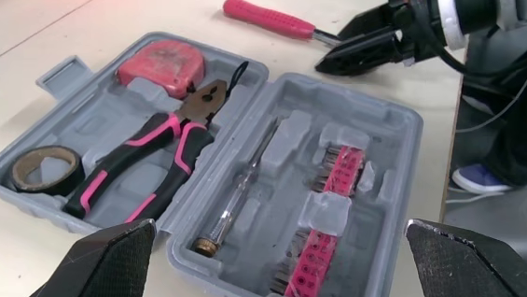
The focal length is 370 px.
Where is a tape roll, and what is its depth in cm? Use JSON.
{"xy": [28, 162], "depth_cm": 23.9}
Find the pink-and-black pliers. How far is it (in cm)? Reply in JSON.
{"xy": [187, 123], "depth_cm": 26.7}
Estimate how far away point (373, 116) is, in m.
0.293
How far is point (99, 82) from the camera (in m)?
0.287
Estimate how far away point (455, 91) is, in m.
0.342
